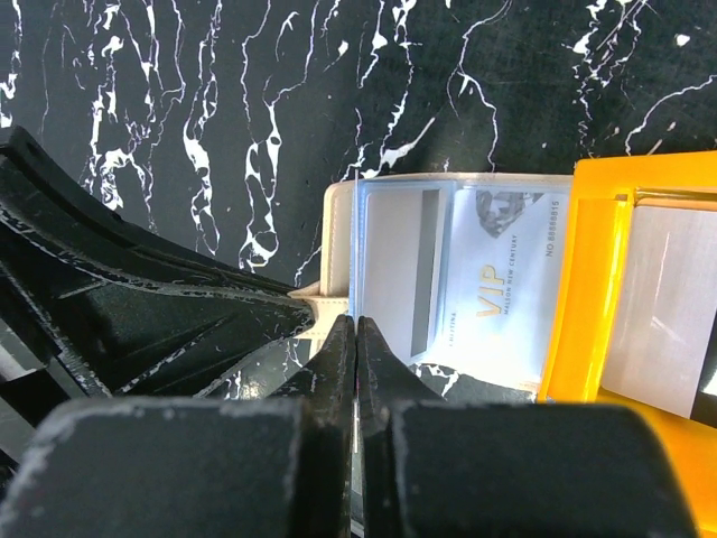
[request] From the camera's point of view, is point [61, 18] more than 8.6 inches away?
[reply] yep
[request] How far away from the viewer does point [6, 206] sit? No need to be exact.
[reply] roughly 4 inches
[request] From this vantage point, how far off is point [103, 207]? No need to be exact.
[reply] roughly 6 inches
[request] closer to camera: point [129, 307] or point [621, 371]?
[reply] point [129, 307]
